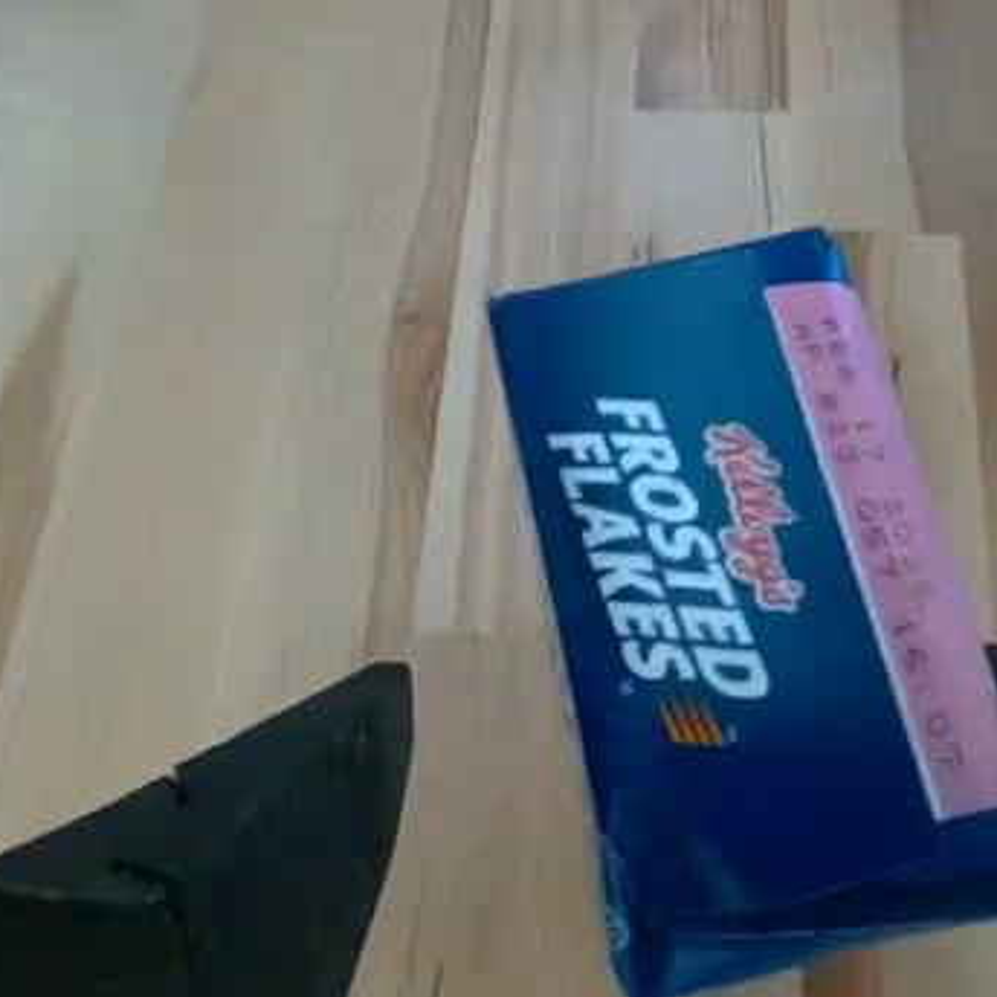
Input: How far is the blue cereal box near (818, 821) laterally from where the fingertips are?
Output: 0.9 centimeters right
